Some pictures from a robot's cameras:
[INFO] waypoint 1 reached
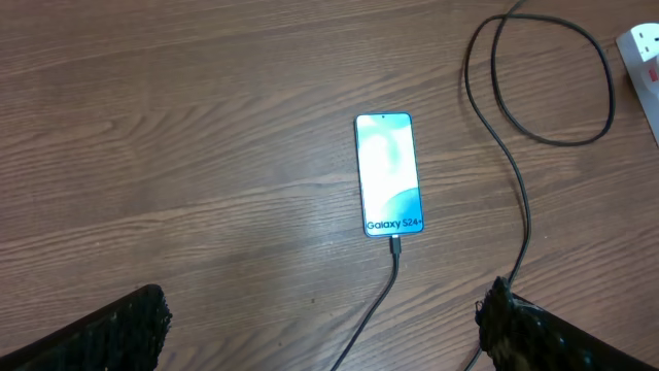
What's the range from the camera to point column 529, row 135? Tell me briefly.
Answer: It's 46.3 cm away.
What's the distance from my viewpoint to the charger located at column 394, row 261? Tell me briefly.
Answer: Estimated at 41.5 cm.
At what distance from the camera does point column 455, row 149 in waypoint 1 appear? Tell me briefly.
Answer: Its depth is about 45.0 cm.
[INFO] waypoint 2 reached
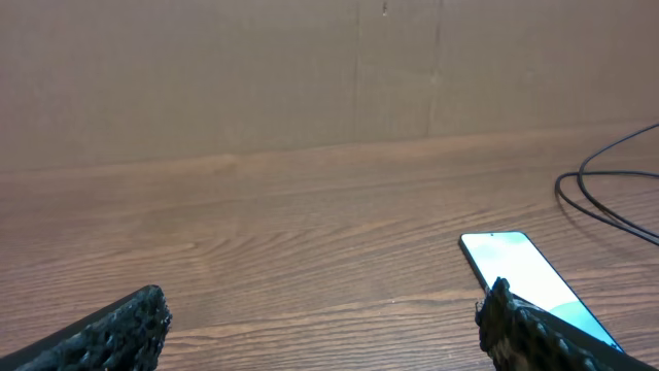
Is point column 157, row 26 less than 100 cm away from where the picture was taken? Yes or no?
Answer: Yes
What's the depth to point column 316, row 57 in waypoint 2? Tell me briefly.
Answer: Estimated at 56.0 cm.
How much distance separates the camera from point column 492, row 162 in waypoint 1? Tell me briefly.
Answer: 45.3 cm from the camera.
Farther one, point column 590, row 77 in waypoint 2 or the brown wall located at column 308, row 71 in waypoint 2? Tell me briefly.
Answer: My answer is point column 590, row 77 in waypoint 2.
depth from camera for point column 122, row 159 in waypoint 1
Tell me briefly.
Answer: Roughly 40.3 cm.
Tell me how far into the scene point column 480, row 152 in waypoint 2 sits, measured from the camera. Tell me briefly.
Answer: I'd estimate 59.0 cm.
